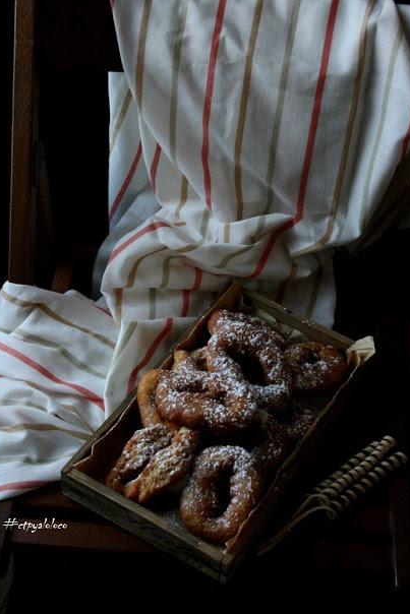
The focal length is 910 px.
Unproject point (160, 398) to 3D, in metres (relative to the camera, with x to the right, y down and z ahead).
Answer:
(-0.04, 0.08, 0.80)

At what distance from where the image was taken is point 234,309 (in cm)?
96

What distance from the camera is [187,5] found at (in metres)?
0.89

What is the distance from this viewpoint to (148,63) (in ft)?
2.95

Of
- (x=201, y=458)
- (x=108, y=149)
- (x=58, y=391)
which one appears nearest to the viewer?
(x=201, y=458)

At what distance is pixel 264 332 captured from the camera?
2.89 feet

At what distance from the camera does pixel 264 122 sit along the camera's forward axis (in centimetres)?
92

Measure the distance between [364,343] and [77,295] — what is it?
0.33m

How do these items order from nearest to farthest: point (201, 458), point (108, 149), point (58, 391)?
point (201, 458) → point (58, 391) → point (108, 149)

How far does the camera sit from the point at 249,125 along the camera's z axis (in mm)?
923

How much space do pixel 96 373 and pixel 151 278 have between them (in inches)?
4.6

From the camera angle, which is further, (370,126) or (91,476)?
(370,126)

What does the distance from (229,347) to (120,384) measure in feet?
0.40

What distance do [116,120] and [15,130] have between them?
0.12 metres

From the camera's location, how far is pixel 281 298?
1013mm

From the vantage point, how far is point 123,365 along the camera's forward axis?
2.98ft

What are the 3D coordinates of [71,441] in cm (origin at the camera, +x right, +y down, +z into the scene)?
(-13, 13, 87)

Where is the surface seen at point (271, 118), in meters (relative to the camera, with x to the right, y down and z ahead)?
(0.07, -0.19, 0.92)

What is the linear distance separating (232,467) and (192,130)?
0.36 m

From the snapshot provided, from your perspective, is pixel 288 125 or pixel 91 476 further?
pixel 288 125

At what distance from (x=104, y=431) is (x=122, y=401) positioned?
8cm

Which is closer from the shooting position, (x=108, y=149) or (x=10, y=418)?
(x=10, y=418)

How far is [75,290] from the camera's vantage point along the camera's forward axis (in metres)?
1.06
